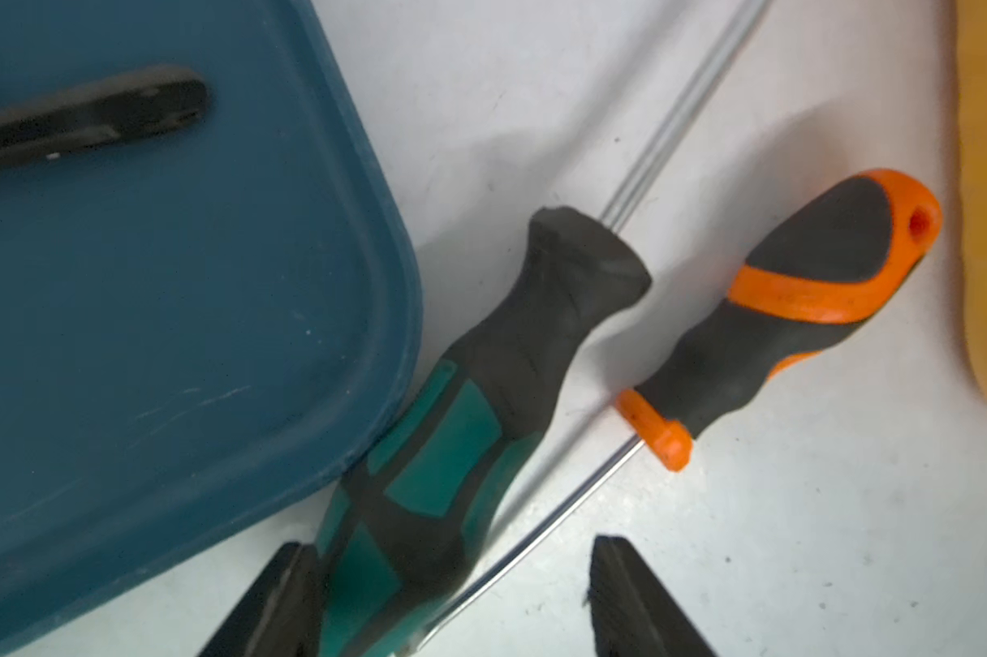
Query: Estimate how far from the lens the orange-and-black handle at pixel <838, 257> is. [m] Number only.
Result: 0.112
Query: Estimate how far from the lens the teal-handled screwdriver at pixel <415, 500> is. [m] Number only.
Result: 0.094
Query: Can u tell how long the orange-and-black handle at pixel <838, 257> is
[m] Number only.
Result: 0.075
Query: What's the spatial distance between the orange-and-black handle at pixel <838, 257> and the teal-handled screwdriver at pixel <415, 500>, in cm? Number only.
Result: 9.6
